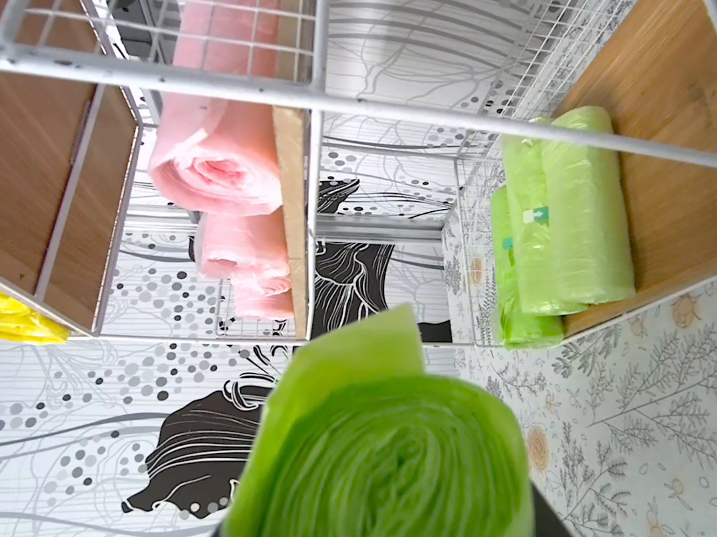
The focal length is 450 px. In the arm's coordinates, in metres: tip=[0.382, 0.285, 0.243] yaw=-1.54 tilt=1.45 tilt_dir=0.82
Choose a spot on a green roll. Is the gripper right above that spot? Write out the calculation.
Green roll: pixel (379, 534)
Going straight down, the gripper lands: right of the image
Error right in the image ≈ 0.029 m, after correcting for the viewing angle (in raw pixels, the point is left of the landing spot)
Error up in the image ≈ -0.001 m
Image right, in the arm's axes = (cos(yaw), sin(yaw)) = (cos(-1.54), sin(-1.54)) = (0.031, -1.000)
Image up, in the arm's axes = (-sin(yaw), cos(yaw)) = (1.000, 0.031)
Move = error right × image right + error up × image up = 0.029 × (0.031, -1.000) + (-0.001) × (1.000, 0.031) = (0.000, -0.029) m
Target = tip + move = (0.382, 0.285) + (0.000, -0.029) = (0.382, 0.256) m
Distance to move = √(0.000² + (-0.029)²) = 0.029 m
Lined up (within 0.02 m)? 0.029 ≥ 0.02, so no
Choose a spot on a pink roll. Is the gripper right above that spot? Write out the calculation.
Pink roll: pixel (215, 160)
Going straight down, the gripper lands: right of the image
Error right in the image ≈ -0.064 m
Error up in the image ≈ 0.099 m
Image right, in the arm's axes = (cos(yaw), sin(yaw)) = (cos(-1.54), sin(-1.54)) = (0.031, -1.000)
Image up, in the arm's axes = (-sin(yaw), cos(yaw)) = (1.000, 0.031)
Move = error right × image right + error up × image up = -0.064 × (0.031, -1.000) + 0.099 × (1.000, 0.031) = (0.097, 0.067) m
Target = tip + move = (0.382, 0.285) + (0.097, 0.067) = (0.479, 0.352) m
Distance to move = √(0.097² + 0.067²) = 0.118 m
Lined up (within 0.02 m)? 0.118 ≥ 0.02, so no
